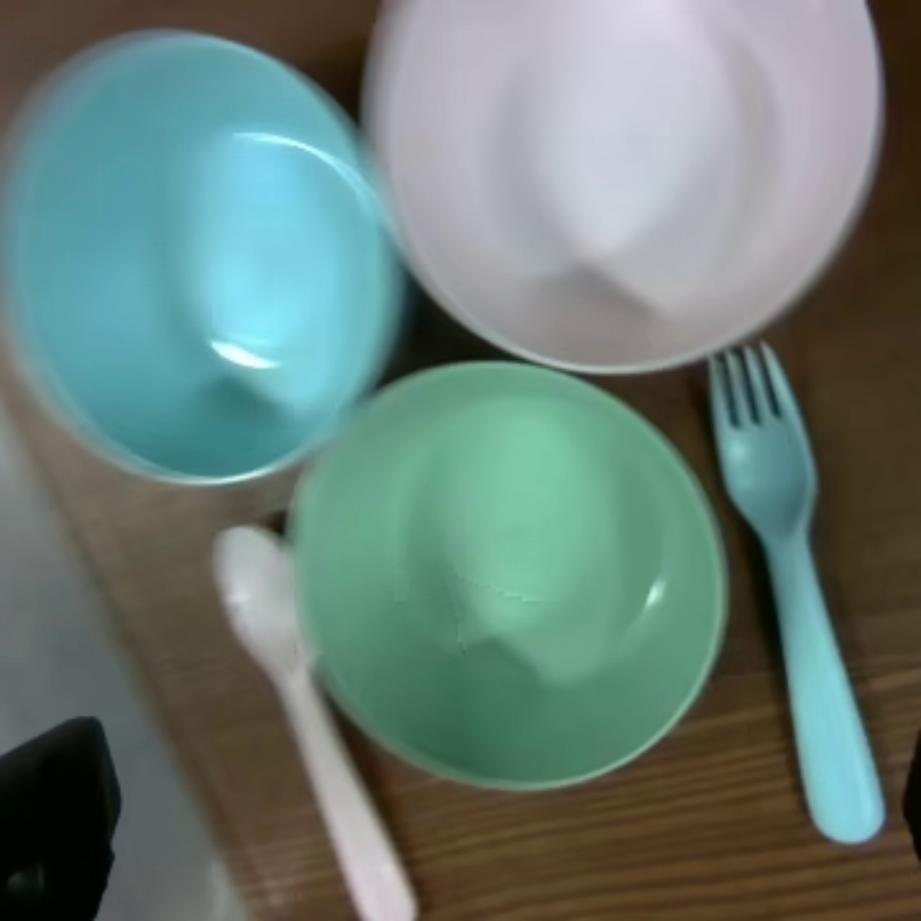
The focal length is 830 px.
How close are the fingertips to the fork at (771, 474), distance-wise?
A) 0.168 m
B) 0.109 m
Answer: A
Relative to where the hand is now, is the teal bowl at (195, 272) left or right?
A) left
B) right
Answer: A
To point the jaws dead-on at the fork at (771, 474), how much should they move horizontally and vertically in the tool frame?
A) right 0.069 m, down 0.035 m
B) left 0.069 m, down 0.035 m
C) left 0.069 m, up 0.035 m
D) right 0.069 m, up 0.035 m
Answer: A
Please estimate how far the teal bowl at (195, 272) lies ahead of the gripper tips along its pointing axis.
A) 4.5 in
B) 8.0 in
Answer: B
